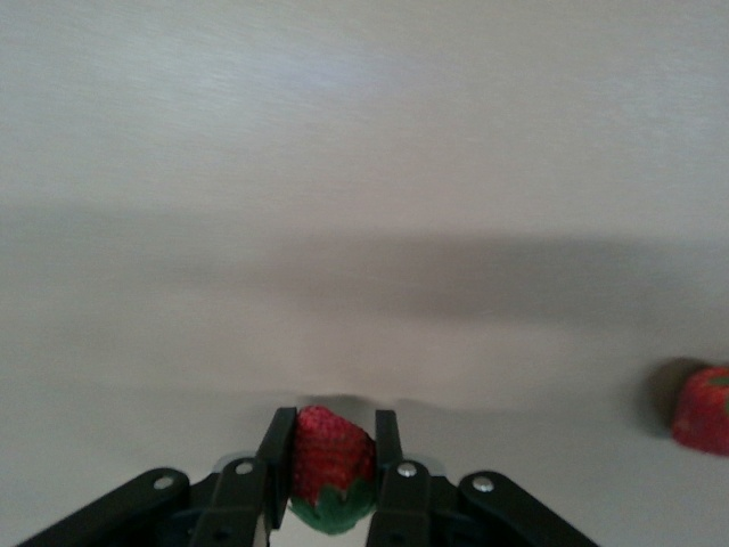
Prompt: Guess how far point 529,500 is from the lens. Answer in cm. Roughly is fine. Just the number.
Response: 10

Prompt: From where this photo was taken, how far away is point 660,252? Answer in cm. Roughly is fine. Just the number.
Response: 15

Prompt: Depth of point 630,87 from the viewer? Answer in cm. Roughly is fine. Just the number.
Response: 14

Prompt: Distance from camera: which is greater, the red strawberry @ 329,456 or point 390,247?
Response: point 390,247

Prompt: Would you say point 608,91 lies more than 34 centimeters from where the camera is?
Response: no

